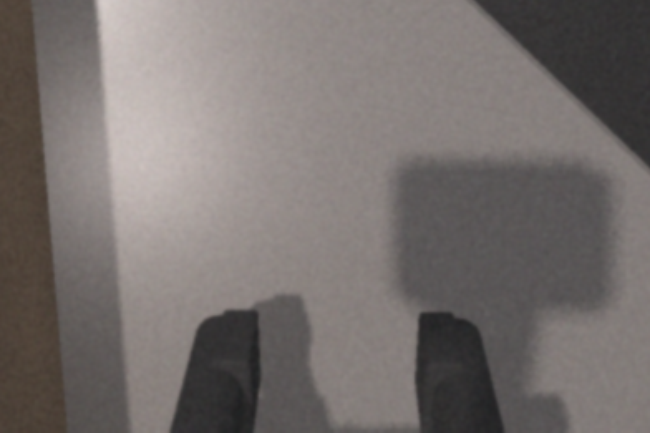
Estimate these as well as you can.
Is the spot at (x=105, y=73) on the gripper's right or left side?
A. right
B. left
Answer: B
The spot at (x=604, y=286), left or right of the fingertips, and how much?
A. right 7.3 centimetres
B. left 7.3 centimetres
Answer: A
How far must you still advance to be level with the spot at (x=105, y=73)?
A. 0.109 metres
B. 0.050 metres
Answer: B
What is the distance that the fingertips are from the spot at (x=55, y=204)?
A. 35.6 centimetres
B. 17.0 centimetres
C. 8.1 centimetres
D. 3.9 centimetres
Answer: C
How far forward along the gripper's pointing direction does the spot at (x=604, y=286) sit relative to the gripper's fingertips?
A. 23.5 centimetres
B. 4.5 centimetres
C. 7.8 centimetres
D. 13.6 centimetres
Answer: B
